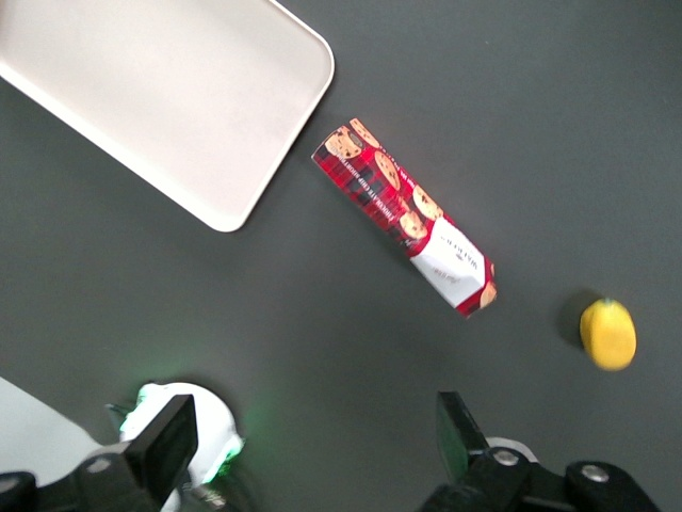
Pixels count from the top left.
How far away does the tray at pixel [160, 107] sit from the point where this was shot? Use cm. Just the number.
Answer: 49.2
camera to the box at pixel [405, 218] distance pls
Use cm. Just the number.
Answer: 41.7
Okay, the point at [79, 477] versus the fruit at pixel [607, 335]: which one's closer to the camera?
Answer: point at [79, 477]
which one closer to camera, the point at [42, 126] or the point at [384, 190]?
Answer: point at [384, 190]
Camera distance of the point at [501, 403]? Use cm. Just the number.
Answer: 55.7
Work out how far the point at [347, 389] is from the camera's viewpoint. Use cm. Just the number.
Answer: 58.6
